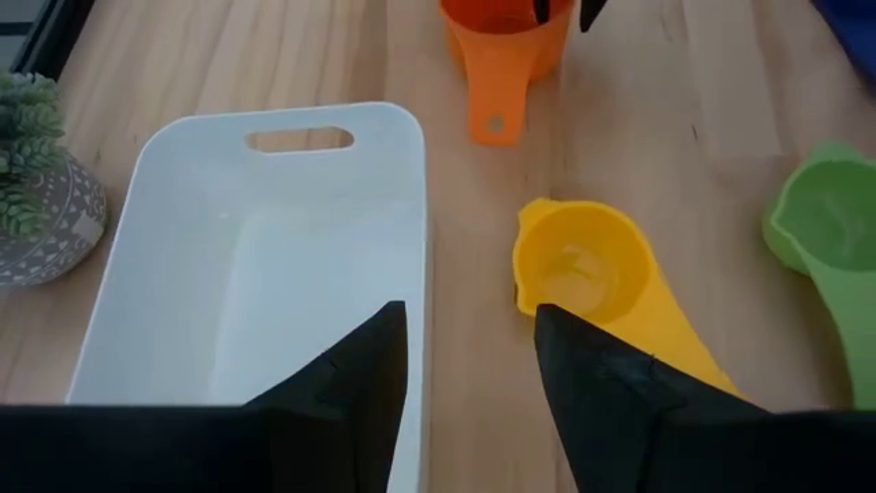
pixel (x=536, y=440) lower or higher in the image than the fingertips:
lower
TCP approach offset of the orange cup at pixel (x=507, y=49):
16.8 centimeters
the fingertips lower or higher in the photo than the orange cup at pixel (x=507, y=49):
lower
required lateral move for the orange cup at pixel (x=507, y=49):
right
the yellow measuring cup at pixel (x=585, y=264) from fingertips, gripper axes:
right by 6.5 centimeters, down by 3.0 centimeters, forward by 11.9 centimeters
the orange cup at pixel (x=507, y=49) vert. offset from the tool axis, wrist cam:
up by 7.6 centimeters
